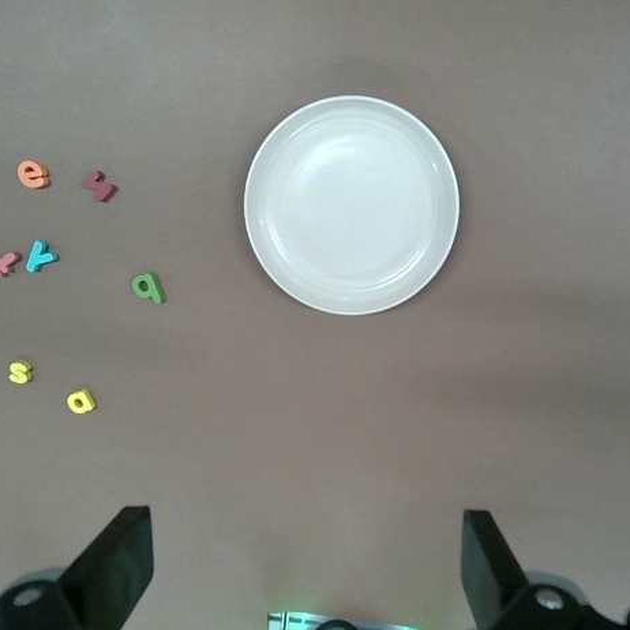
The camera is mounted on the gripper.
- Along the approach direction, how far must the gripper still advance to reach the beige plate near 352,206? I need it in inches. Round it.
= 14
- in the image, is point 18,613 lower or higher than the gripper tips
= lower
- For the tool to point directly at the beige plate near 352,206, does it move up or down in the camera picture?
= up
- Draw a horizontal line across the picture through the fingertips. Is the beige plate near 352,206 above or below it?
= above
